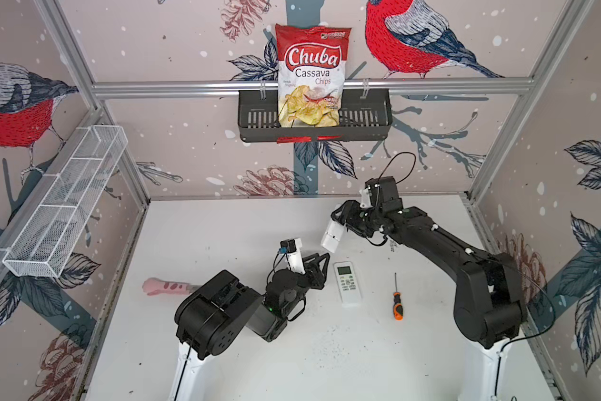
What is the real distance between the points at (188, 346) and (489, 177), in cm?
111.2
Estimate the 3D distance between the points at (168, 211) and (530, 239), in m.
1.16
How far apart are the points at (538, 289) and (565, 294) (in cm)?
10.2
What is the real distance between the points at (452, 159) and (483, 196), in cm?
20.1
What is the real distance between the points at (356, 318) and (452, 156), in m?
0.64
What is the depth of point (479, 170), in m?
1.20
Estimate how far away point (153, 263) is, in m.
1.07
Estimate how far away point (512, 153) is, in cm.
109.7
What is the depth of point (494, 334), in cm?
54.4
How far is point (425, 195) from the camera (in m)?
1.27
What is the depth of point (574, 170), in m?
0.82
